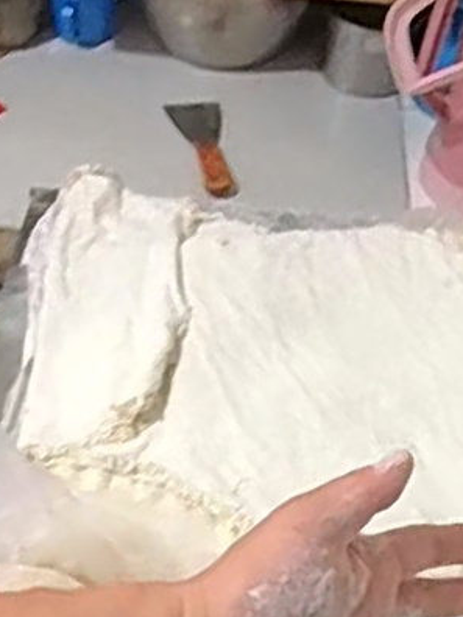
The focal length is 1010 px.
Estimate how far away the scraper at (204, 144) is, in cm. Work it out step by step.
Edge pixels: (182, 103), (232, 197)
Real size ≈ 12.7 cm
Size in pixels = sqrt((232 - 182)^2 + (197 - 103)^2) = 106 px
Distance = focal length * real size / size in pixels = 1010 * 12.7 / 106 = 121.0 cm
